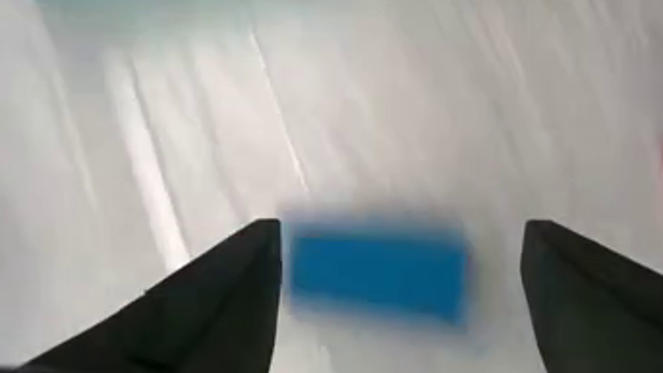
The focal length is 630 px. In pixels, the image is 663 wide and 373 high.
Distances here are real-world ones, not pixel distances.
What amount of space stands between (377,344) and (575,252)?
132 mm

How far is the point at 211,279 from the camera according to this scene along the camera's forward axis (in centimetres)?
8.3

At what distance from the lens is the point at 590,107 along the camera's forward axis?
216mm

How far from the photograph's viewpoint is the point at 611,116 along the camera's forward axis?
21.6 cm

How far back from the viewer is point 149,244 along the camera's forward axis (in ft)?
0.730

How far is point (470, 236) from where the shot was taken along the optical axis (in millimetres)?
215

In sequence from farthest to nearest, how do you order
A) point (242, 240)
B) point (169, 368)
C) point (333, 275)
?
point (333, 275) → point (242, 240) → point (169, 368)

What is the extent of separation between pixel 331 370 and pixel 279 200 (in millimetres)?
60

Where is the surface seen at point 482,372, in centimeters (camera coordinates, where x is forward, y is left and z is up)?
(21.1, -5.0, -6.1)

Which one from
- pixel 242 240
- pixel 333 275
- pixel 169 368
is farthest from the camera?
pixel 333 275

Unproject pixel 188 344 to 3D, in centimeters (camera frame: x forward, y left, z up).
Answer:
(6.7, 1.5, -1.7)

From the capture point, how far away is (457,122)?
0.219 m

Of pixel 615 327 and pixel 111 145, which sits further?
pixel 111 145

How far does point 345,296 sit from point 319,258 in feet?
0.050

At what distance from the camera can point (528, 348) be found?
0.211 m

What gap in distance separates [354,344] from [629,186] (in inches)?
4.23

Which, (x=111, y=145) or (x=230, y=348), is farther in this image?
(x=111, y=145)

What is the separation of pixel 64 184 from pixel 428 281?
5.26 inches

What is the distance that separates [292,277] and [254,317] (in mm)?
124

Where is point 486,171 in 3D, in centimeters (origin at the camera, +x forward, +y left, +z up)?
(21.7, -5.3, 0.6)

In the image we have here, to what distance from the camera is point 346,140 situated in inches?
8.71

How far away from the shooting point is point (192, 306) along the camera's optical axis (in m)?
0.076
